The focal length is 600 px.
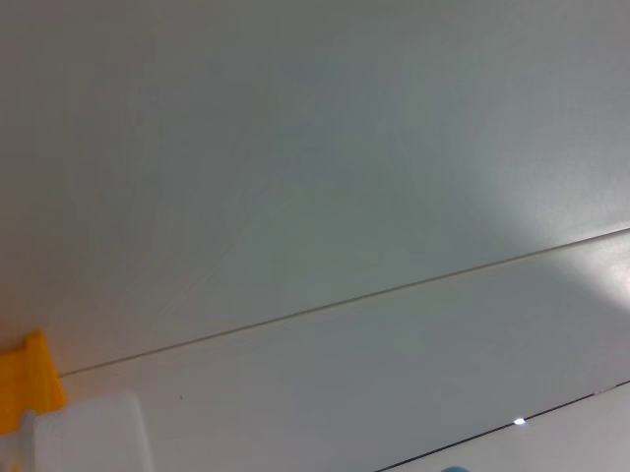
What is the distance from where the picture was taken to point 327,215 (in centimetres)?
45.4

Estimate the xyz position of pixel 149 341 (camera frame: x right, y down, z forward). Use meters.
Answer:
(-0.127, 0.083, 0.482)

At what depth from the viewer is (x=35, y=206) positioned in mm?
360

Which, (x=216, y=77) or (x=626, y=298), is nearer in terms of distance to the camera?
(x=216, y=77)

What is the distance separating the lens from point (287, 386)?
607 millimetres

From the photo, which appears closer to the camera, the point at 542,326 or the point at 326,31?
the point at 326,31

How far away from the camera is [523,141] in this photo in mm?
475

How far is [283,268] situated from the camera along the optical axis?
1.569 feet

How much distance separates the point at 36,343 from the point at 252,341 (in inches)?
7.04

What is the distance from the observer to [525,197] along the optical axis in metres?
0.527

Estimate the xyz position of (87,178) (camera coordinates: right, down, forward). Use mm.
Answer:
(-131, -36, 359)

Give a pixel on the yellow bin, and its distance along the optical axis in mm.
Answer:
[35,383], 402 mm

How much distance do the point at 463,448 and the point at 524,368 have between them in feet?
0.571

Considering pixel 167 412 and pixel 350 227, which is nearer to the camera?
pixel 350 227

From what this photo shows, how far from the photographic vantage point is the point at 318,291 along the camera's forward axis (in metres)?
0.515

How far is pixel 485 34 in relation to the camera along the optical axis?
1.280 ft

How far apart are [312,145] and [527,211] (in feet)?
0.800

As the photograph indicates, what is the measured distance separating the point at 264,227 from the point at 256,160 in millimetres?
63
